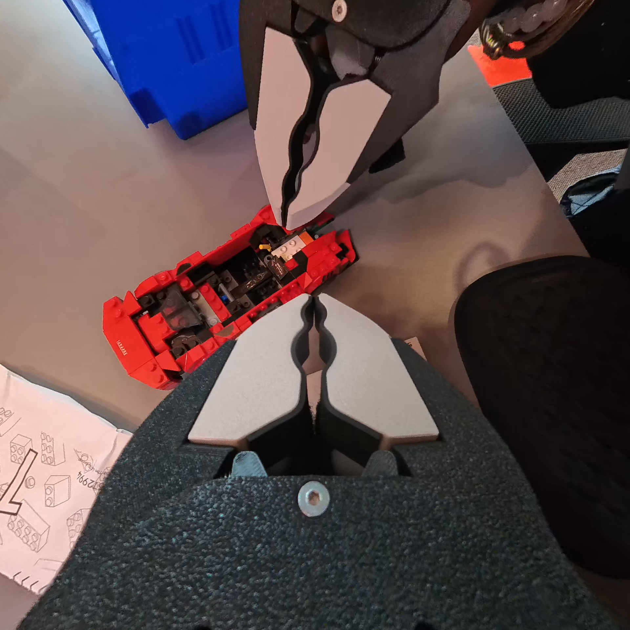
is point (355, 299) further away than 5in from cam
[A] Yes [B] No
A
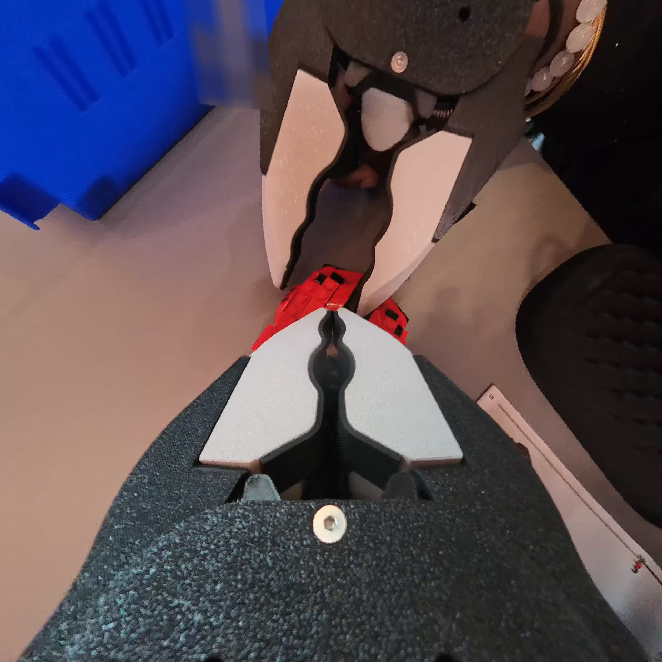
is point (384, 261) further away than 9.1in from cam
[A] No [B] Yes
A
